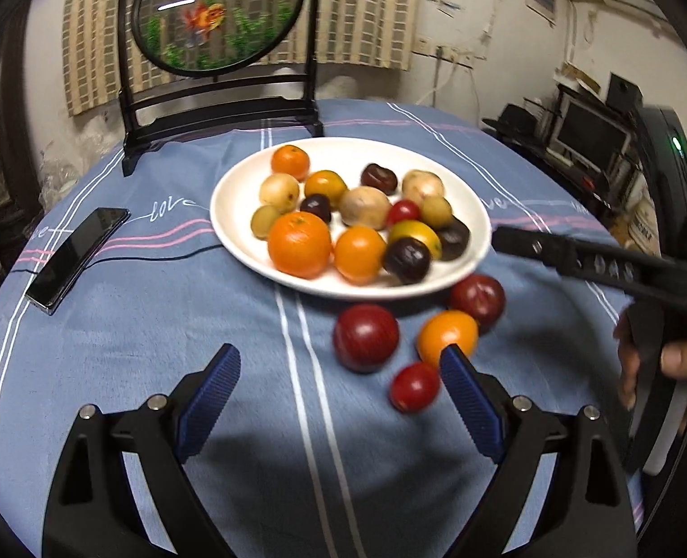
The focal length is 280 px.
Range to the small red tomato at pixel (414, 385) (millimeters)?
Roughly 130 mm

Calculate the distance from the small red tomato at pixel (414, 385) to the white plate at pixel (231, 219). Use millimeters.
Roughly 190 mm

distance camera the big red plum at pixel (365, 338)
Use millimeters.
Roughly 137 mm

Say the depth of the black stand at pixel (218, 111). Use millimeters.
Roughly 383 mm

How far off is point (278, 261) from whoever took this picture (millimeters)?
Roughly 176 mm

